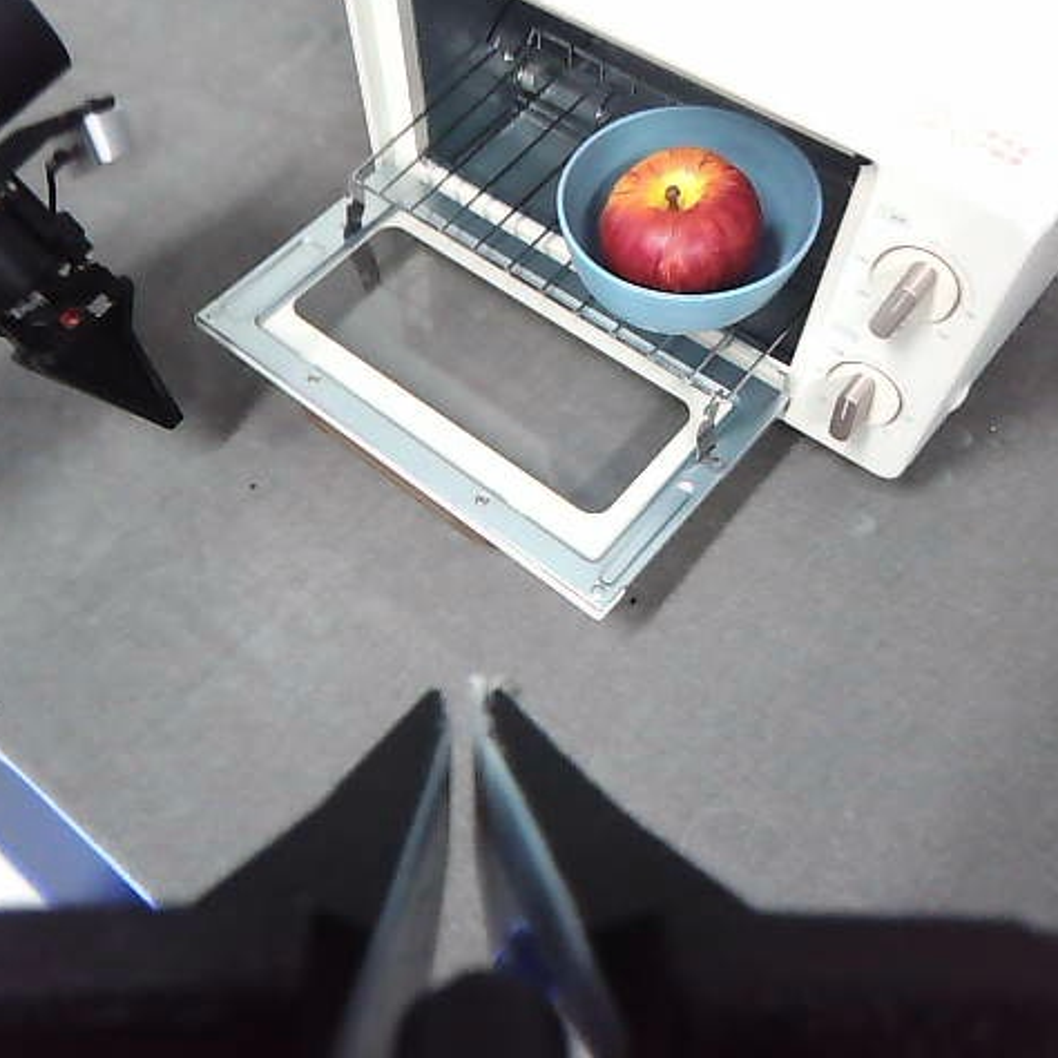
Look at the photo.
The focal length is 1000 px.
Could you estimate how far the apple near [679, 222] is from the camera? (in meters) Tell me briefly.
The range from the camera to the apple near [679, 222] is 0.448 m.
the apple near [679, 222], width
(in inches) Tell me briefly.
Side to side, the width of the apple near [679, 222] is about 2.9 in.
